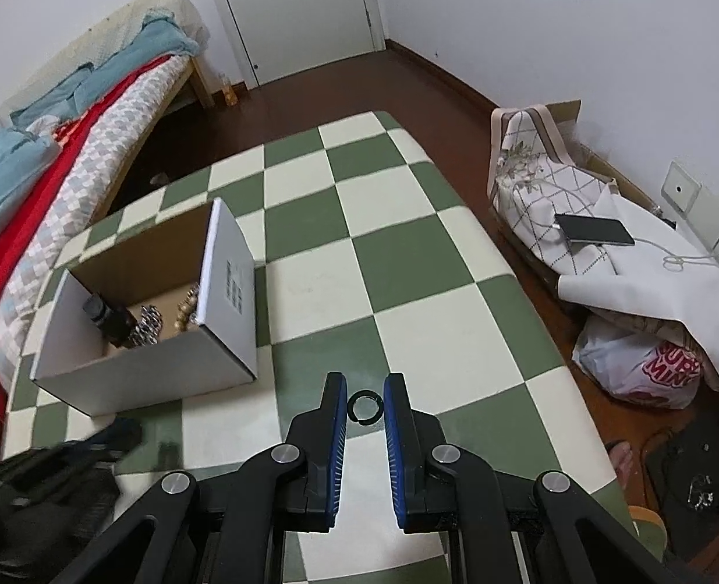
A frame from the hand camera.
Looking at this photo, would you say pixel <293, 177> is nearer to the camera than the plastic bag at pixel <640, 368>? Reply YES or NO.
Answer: YES
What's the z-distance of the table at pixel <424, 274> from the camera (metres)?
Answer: Around 0.261 m
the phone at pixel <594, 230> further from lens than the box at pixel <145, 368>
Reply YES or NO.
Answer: YES
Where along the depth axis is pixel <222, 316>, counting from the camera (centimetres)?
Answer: Around 20.4 cm
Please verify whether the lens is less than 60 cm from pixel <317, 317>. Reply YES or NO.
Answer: YES
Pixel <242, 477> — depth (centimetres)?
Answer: Around 6.5 cm
